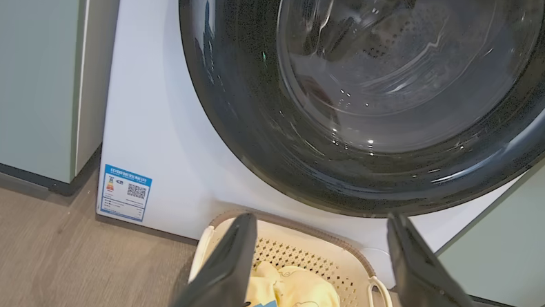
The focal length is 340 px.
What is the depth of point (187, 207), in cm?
56.0
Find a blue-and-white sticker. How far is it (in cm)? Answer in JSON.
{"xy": [124, 191], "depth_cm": 53.7}
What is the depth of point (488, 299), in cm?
80.7
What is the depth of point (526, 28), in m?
0.38
